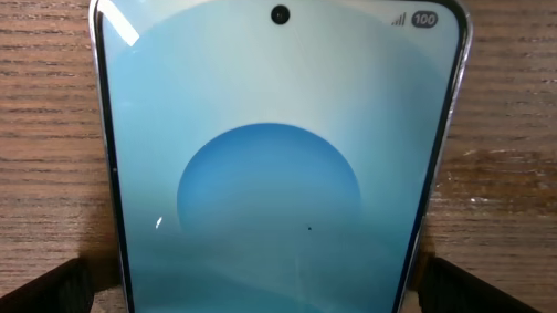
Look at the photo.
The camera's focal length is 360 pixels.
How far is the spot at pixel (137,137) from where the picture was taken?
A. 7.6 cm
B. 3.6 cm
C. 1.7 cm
A
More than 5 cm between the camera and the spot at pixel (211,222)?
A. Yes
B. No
A
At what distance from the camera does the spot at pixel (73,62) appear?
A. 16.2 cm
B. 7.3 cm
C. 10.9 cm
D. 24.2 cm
B
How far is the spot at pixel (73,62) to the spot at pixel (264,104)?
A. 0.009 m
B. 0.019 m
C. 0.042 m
C
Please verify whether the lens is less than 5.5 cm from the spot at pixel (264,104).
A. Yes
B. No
B
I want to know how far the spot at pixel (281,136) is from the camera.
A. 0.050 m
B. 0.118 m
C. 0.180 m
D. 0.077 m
D
